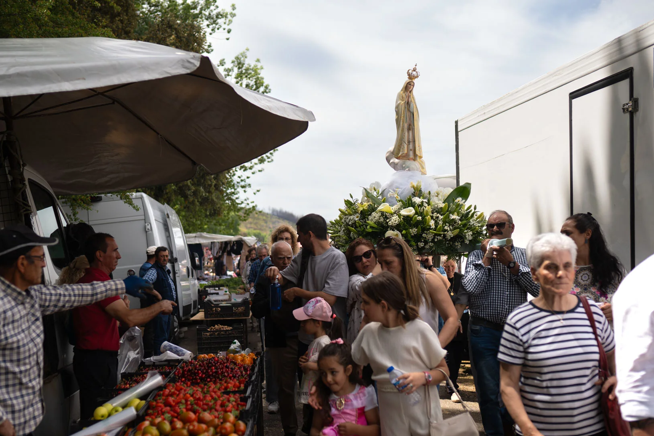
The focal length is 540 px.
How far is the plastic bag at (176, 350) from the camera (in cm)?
573.8
